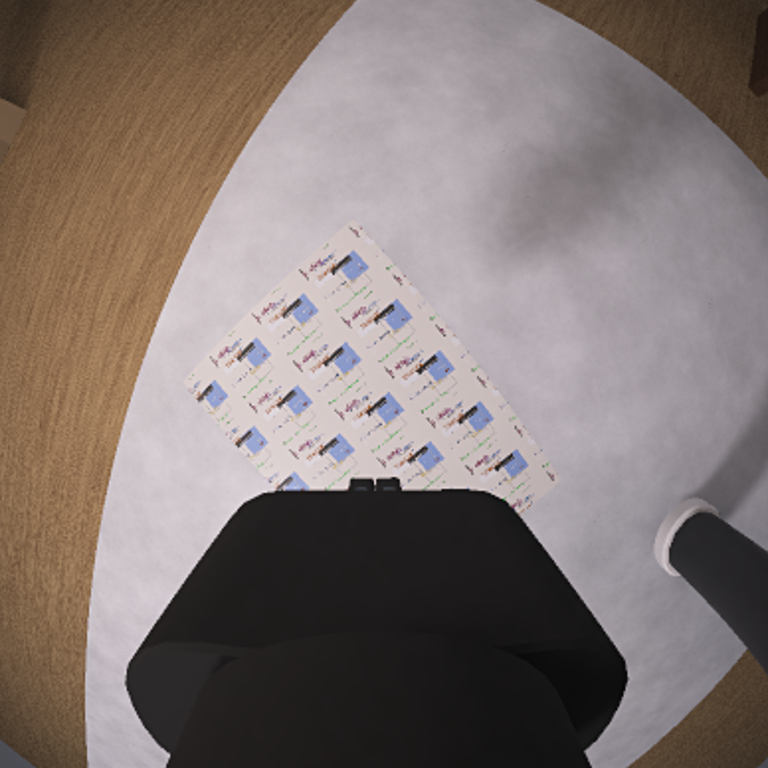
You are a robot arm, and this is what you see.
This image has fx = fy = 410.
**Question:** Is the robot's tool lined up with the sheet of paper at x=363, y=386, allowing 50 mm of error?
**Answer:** Yes.

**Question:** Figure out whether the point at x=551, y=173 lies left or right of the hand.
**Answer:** right

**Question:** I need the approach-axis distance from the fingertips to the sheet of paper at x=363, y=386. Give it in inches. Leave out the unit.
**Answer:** 7

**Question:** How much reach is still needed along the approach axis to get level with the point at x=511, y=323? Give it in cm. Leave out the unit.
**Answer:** 18

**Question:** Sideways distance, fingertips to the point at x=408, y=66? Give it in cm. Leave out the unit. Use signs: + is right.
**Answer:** 3

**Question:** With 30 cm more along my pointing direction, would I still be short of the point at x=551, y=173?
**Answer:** No.

